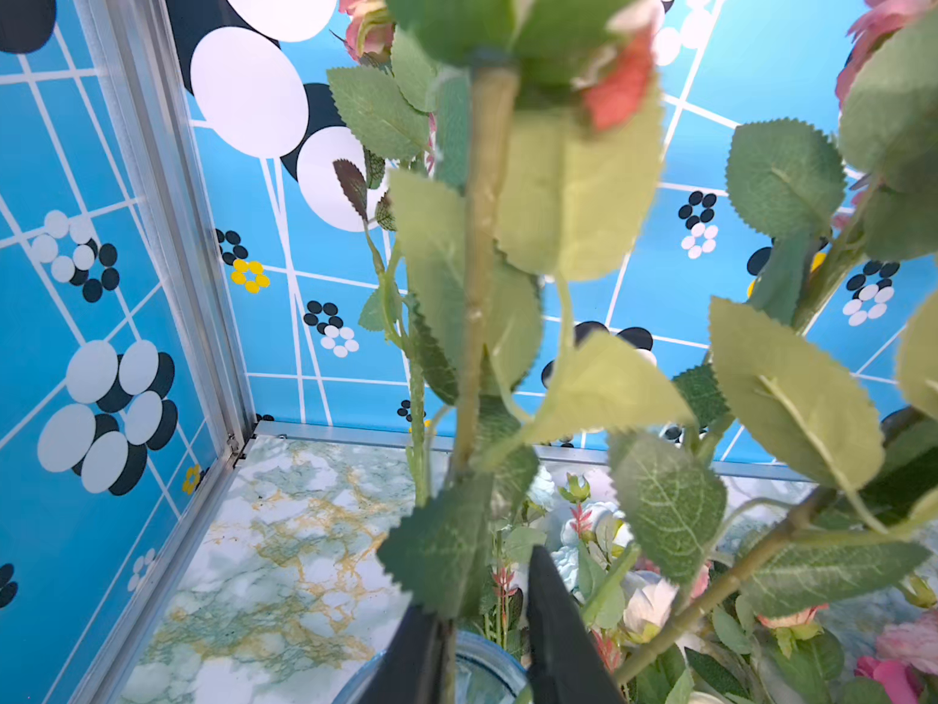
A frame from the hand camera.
**Question:** left/right distance from the fingertips to the vase seen at <489, 674>
**Answer:** 0.003 m right

**Question:** In this wrist-cam shot, is the stem seen at <673, 629> right of the fingers?
**Answer:** yes

**Question:** What's the depth of the stem seen at <673, 629> in this frame?
**Answer:** 0.147 m

**Question:** In image space from the wrist cam, does the gripper go up or down toward the vase seen at <489, 674>?
**Answer:** down

**Question:** I need the approach-axis distance from the fingertips to the vase seen at <489, 674>.
**Answer:** 0.032 m

**Question:** Robot, how far up or down in your own frame do you need to shift to line up with the stem seen at <673, 629>?
**Answer:** 0.067 m down

